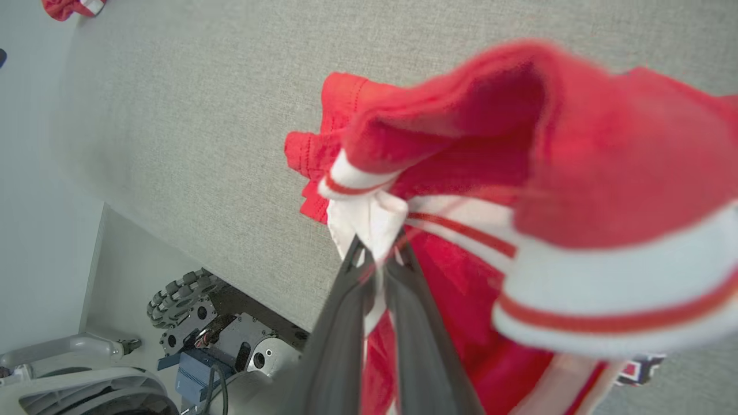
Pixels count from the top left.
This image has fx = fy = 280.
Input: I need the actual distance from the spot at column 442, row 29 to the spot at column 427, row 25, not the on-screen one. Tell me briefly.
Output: Approximately 1.1 centimeters.
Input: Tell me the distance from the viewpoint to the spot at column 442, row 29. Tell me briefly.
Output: About 19.5 centimeters from the camera.
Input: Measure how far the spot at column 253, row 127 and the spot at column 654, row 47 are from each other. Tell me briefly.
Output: 28.1 centimeters
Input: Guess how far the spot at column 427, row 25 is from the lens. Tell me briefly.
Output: Roughly 19.9 centimeters.
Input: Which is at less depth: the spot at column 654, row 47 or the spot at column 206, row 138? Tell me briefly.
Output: The nearer one is the spot at column 654, row 47.
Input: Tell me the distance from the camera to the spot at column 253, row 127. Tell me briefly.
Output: Estimated at 24.1 centimeters.
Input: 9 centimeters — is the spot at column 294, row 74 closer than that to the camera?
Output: Nope
